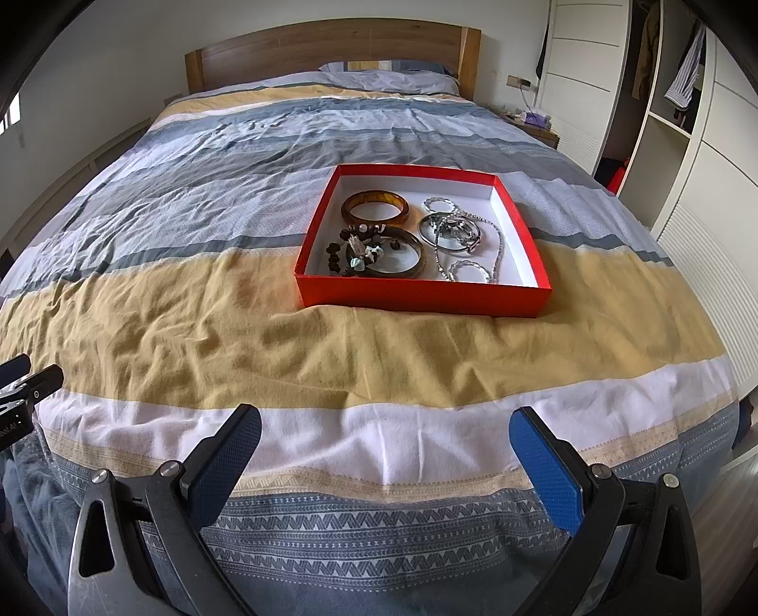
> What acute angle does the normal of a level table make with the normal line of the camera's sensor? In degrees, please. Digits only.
40
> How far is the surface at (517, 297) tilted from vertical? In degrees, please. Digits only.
7
